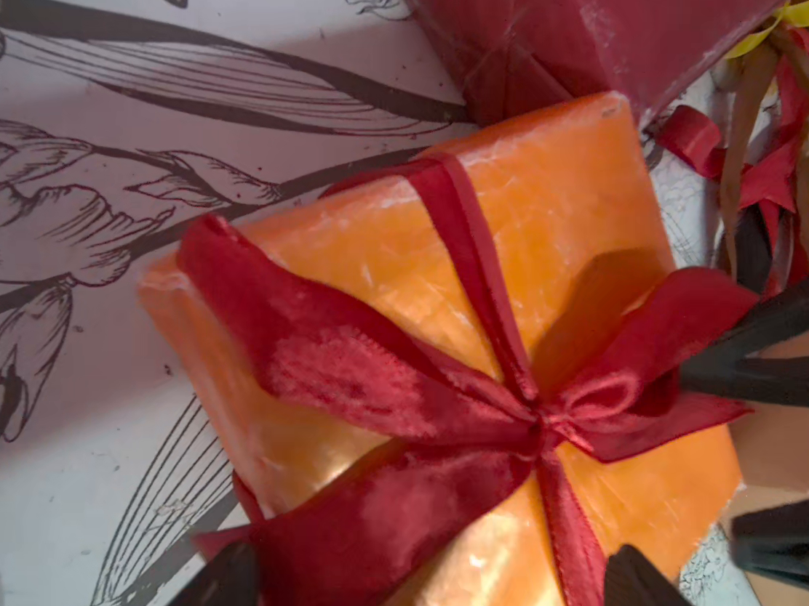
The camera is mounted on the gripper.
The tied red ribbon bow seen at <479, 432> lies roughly 2.6 centimetres from the fingertips.
